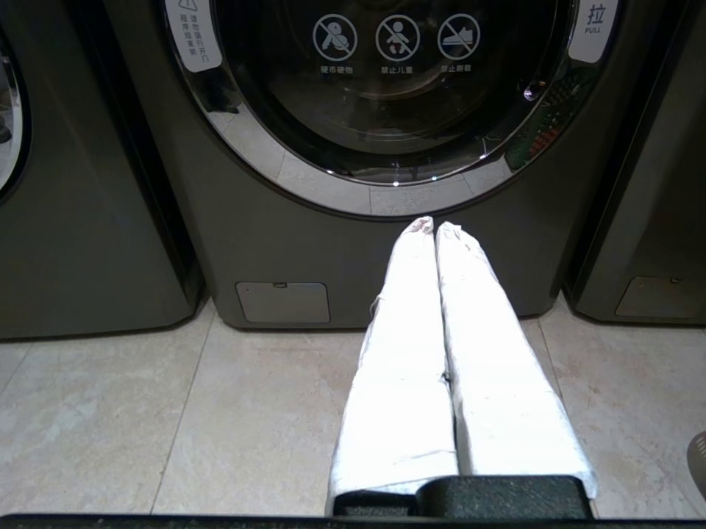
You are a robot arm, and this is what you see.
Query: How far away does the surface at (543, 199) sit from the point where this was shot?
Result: 0.737 metres.
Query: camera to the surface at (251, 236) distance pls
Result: 0.784 metres.
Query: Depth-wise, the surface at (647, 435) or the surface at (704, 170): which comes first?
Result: The surface at (704, 170).
